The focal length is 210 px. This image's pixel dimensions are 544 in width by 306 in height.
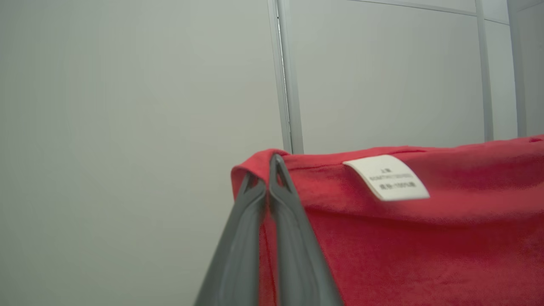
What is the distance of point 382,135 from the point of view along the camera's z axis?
789 millimetres

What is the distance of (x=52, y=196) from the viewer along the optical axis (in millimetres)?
491

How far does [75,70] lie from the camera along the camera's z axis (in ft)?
1.642

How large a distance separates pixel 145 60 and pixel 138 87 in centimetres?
7.7

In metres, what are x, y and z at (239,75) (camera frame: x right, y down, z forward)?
(-0.098, -0.218, 0.632)

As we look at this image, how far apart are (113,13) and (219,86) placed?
0.324m

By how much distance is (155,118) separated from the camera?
56.3 centimetres

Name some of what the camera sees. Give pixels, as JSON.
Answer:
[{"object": "white tag", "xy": [386, 182]}]

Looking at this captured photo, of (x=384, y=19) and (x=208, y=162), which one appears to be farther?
(x=384, y=19)

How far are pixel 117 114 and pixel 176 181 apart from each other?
22.9 cm

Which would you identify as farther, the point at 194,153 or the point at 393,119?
the point at 393,119

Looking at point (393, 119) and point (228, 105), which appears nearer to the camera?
point (228, 105)

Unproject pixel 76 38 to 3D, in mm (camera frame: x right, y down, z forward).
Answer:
(-492, -274, 499)

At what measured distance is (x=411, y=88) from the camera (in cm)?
81.5

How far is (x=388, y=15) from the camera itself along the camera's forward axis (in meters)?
0.781

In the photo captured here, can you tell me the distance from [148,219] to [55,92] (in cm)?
39.6

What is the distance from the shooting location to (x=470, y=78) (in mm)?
823

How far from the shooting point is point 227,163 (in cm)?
62.1
